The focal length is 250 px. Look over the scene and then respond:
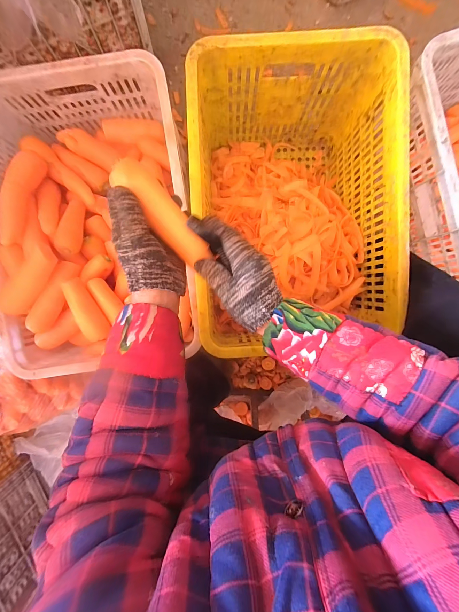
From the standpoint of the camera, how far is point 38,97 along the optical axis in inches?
18.61

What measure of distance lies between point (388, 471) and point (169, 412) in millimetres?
190

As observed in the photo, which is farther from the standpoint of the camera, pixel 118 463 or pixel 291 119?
pixel 291 119

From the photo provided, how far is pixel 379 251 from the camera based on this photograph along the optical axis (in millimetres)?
492

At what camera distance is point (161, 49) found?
0.692m

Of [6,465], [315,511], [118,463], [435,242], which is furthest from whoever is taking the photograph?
[6,465]

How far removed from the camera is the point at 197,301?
1.457 feet

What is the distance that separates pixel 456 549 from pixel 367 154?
0.603 m

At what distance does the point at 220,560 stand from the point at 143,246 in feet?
0.808

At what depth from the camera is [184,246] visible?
290 mm

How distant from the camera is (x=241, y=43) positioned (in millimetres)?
418

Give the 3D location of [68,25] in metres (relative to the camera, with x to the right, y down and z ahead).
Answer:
(-0.299, -0.520, 0.471)

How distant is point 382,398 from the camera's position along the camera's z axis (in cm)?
23.7

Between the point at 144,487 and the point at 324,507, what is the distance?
0.153 m

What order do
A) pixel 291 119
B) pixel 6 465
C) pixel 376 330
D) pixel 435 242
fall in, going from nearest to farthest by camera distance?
pixel 376 330, pixel 435 242, pixel 291 119, pixel 6 465

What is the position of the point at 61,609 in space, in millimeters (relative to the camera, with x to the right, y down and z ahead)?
(-98, 177, 149)

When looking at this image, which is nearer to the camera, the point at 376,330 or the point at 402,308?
the point at 376,330

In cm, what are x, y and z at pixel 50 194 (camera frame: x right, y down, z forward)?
(-36.1, -22.6, 51.4)

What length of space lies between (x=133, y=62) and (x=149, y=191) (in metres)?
0.347

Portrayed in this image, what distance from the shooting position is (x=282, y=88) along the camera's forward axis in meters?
0.503

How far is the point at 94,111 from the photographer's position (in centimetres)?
52.5

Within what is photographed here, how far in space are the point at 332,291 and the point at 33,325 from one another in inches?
22.56

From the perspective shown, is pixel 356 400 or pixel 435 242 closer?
pixel 356 400
